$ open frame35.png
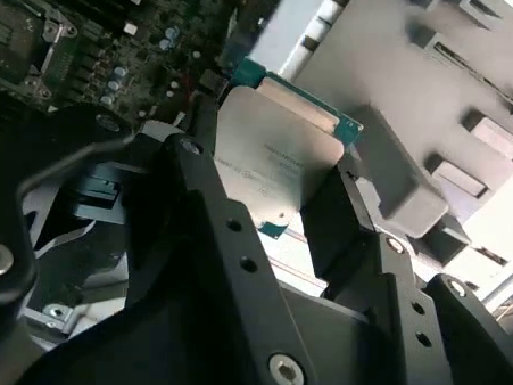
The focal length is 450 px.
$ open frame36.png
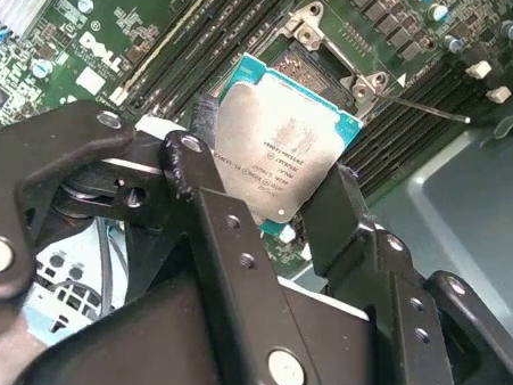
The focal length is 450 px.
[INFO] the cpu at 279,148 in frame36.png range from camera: 144 mm
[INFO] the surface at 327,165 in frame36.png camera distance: 148 mm
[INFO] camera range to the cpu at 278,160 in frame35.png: 147 mm
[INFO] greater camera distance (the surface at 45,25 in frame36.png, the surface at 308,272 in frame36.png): The surface at 308,272 in frame36.png
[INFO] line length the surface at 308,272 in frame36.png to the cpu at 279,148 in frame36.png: 191 mm
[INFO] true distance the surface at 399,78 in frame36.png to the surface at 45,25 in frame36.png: 205 mm
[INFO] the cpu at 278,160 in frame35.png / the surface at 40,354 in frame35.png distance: 99 mm
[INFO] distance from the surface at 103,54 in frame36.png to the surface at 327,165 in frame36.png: 167 mm
